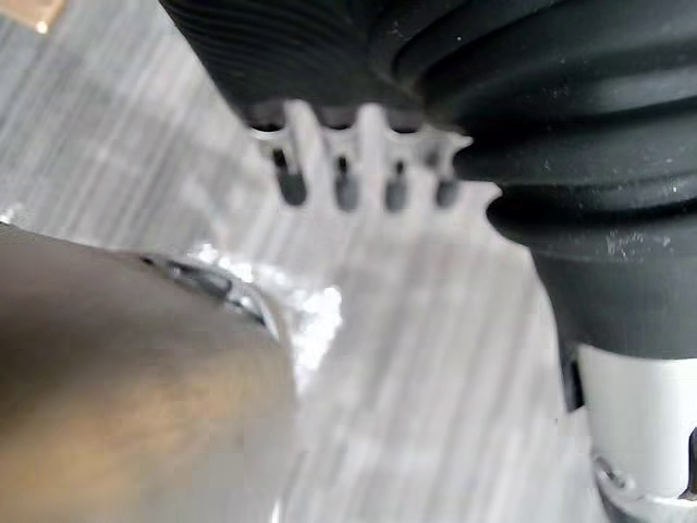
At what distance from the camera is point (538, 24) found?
39 millimetres

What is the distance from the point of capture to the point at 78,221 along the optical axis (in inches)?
17.75

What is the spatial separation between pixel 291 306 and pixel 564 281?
19.31 inches

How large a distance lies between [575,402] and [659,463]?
0.066ft

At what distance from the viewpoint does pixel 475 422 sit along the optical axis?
0.619 m

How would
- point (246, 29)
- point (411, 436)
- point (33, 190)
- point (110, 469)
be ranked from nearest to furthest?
point (246, 29), point (110, 469), point (33, 190), point (411, 436)

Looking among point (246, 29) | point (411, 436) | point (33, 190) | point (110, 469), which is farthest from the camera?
point (411, 436)

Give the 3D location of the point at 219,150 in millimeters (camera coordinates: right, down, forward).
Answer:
(-217, -185, 507)

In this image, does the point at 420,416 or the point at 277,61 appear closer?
the point at 277,61

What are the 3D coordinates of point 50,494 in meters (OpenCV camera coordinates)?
(-0.071, 0.051, 0.074)

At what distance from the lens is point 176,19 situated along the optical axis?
0.238ft

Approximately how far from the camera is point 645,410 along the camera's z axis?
6.5 cm

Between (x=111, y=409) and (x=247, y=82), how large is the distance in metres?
0.098

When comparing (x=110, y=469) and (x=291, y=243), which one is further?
(x=291, y=243)

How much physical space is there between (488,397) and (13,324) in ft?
2.215

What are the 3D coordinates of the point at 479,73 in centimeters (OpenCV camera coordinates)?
(1.7, -2.7, 4.6)

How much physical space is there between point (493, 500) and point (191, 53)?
92.8 centimetres

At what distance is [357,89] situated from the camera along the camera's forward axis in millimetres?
77

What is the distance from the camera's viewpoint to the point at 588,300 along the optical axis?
2.41 inches

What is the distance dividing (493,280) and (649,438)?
1.981ft

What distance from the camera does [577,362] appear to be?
7.3 cm

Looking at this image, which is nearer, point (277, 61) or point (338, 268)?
point (277, 61)

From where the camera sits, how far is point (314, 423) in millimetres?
535
